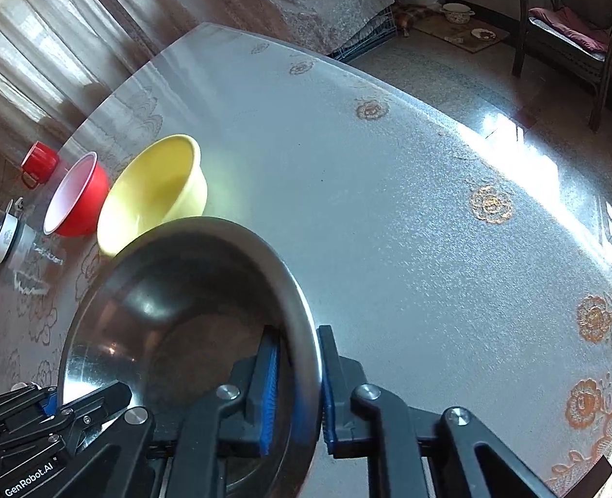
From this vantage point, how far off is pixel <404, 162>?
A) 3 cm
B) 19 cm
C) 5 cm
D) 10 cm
B
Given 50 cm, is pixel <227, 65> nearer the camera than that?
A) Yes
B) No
A
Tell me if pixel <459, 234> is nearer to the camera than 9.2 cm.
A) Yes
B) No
B
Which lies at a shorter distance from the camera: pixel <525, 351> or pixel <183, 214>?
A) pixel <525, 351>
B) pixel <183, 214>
A
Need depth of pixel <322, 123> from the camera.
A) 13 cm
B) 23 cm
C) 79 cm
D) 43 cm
B
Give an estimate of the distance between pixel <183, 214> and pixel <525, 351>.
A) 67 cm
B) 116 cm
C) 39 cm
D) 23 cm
D
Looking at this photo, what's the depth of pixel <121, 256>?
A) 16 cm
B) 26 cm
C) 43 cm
A
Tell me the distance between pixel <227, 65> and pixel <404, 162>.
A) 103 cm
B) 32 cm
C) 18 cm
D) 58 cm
B
